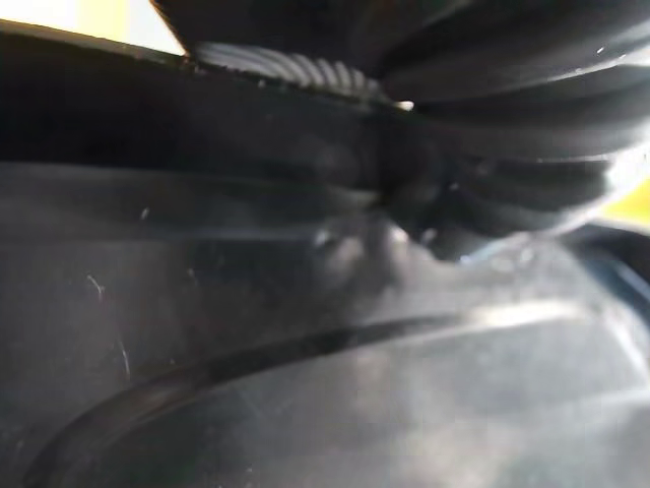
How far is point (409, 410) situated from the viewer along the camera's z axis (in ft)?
0.34

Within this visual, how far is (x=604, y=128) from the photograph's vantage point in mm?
46

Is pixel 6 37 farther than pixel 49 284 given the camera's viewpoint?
No

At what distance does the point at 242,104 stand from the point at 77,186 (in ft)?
0.17

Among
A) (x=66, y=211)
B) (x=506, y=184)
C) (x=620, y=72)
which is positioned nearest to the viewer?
(x=620, y=72)

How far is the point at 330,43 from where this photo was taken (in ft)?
0.22

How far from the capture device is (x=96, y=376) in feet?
0.27

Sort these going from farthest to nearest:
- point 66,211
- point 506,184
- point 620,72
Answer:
point 66,211 → point 506,184 → point 620,72

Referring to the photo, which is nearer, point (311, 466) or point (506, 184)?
point (506, 184)

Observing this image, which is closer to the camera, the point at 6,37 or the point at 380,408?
the point at 6,37

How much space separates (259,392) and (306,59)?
0.301ft

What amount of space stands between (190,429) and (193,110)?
0.09m

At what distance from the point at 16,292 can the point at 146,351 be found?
4.2 centimetres

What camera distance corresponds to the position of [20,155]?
83 mm

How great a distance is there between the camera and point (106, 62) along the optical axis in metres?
0.07

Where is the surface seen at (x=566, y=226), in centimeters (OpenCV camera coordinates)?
(4.9, -0.6, 6.5)

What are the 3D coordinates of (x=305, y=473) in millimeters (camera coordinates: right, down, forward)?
(-8, 62, 89)

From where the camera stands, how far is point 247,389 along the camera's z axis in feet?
0.30

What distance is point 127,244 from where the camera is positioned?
9.5cm

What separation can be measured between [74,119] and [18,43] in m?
0.02

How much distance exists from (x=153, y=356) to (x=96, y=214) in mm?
45

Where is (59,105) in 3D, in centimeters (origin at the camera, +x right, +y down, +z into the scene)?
(-6.7, -3.7, 7.6)

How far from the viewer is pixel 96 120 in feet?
0.26
